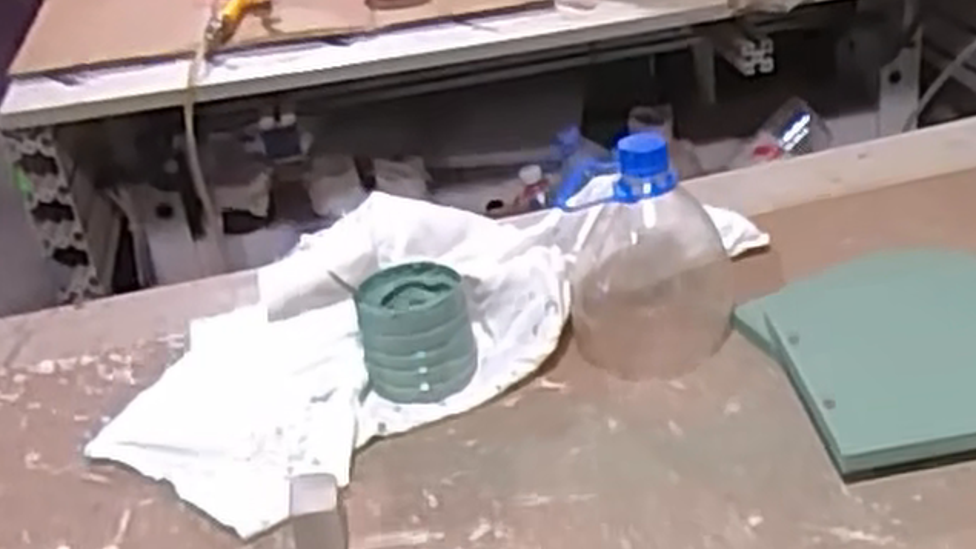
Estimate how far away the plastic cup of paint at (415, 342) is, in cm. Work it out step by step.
Opposite edges: (415, 261), (415, 405)
Physical size ~ 8.7 cm
Size in the image = 405 - 261 = 144 px
Focal length ~ 1170 px
Distance = focal length * physical size / size in the image = 1170 * 8.7 / 144 = 70.7 cm
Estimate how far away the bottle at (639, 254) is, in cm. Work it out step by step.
Opposite edges: (638, 130), (658, 378)
Physical size ~ 15.4 cm
Size in the image = sqrt((658 - 638)**2 + (378 - 130)**2) = 249 px
Distance = focal length * physical size / size in the image = 1170 * 15.4 / 249 = 72.4 cm
